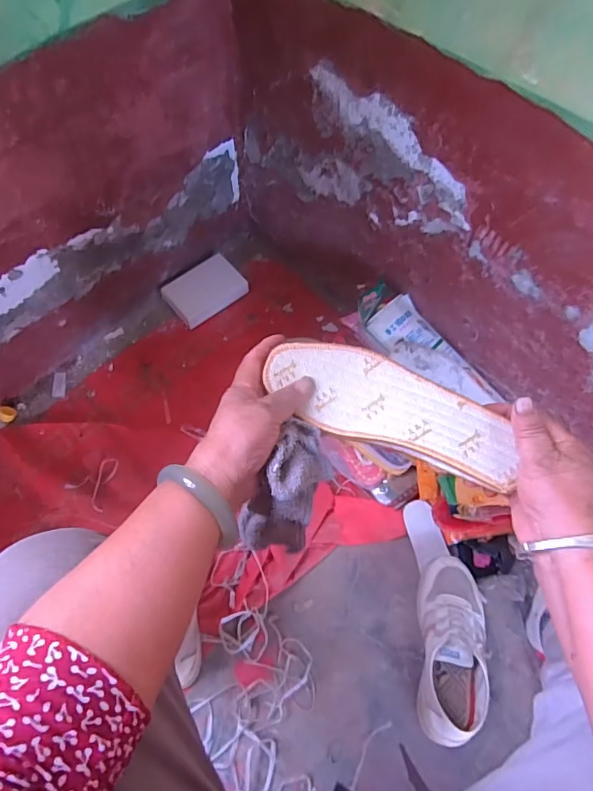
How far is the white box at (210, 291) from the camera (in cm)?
100.1
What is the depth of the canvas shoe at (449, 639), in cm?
69.3
